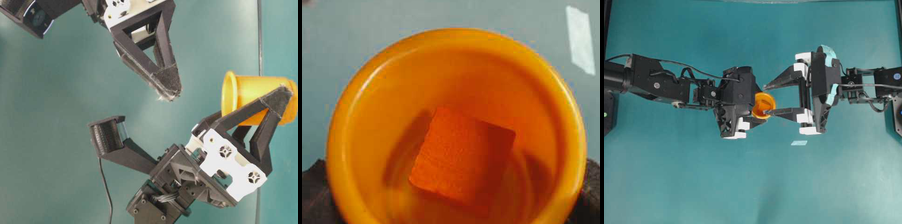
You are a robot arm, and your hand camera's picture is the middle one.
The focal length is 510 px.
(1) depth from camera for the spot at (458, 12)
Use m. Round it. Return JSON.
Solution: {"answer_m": 0.29}
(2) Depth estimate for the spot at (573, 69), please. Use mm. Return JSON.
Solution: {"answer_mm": 277}
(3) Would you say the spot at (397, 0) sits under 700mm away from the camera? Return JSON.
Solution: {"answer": true}
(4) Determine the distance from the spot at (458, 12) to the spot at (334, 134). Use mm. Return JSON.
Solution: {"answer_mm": 194}
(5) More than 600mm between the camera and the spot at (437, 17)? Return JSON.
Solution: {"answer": false}
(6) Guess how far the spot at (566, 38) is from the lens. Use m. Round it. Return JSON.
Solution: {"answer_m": 0.28}
